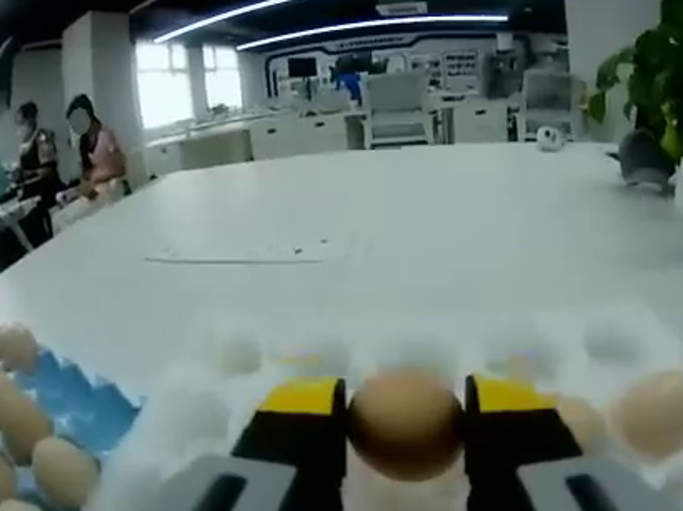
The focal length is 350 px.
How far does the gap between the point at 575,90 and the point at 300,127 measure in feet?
6.787

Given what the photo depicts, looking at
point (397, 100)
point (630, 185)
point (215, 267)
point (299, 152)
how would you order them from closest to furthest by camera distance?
1. point (215, 267)
2. point (630, 185)
3. point (397, 100)
4. point (299, 152)

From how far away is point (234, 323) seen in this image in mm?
279

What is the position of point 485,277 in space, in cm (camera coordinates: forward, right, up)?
(28.2, 12.2, -2.1)

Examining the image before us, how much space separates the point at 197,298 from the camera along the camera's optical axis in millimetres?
322

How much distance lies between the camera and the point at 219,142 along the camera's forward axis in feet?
10.515

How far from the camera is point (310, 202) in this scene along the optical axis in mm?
546

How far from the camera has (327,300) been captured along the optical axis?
292 mm

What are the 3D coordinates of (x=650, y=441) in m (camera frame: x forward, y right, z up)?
(0.079, 0.110, -0.078)

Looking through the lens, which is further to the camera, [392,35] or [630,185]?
[392,35]

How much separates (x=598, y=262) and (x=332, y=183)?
466 mm

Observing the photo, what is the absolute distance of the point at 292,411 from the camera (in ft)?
0.289

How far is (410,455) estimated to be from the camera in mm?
89

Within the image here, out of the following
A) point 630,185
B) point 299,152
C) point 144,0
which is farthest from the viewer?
point 144,0

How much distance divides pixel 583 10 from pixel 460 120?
180.6 centimetres

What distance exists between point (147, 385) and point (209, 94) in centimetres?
634.4

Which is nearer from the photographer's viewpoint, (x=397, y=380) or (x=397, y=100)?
(x=397, y=380)

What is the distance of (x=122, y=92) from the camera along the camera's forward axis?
134.40 inches

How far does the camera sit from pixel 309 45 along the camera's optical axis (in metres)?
5.357

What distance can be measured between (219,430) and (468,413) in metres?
0.116

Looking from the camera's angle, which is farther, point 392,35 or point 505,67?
point 392,35

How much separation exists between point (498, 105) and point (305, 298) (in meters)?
2.328

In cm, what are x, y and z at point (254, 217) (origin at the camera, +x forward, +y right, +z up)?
(51.6, -13.3, 5.5)
